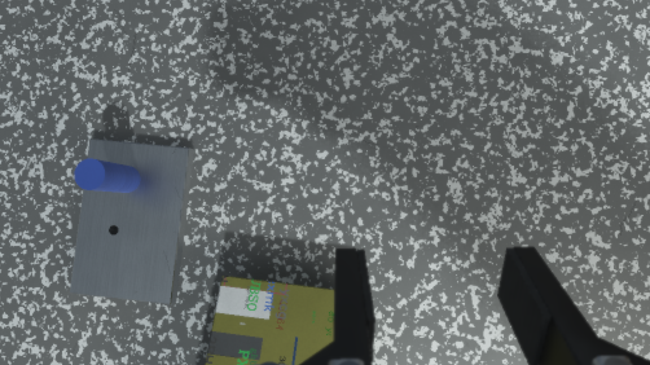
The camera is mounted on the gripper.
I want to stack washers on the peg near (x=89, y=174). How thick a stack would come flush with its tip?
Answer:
4 cm
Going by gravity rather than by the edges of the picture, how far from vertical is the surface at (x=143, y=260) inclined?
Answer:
90°
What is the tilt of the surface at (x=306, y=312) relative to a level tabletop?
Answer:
19°
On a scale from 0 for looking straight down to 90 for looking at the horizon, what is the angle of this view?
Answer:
3°
